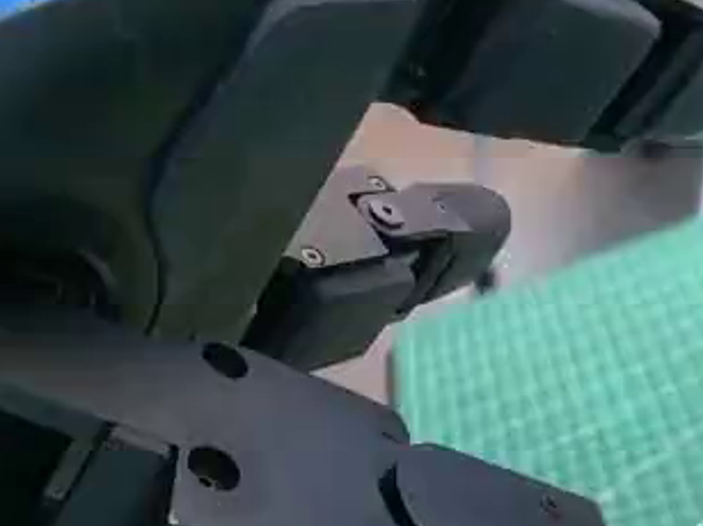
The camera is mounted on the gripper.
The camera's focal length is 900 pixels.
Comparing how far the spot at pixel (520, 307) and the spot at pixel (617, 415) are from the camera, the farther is the spot at pixel (520, 307).
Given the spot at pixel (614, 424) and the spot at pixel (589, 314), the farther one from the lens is the spot at pixel (589, 314).
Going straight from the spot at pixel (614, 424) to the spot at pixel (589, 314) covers 7.5 cm.
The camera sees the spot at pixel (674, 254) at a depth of 43.7 cm.
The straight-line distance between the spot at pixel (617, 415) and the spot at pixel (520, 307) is 9.9 cm.
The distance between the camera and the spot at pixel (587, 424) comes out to 37.4 cm.
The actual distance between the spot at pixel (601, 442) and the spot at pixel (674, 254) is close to 12.1 cm.
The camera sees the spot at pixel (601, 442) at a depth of 36.3 cm.
